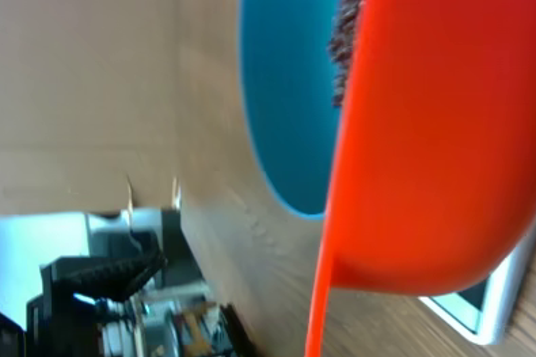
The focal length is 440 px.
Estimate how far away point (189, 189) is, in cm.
98.1
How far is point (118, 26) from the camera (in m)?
0.840
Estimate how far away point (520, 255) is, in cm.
21.2
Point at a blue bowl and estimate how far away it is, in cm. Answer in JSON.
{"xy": [286, 23], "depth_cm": 26.5}
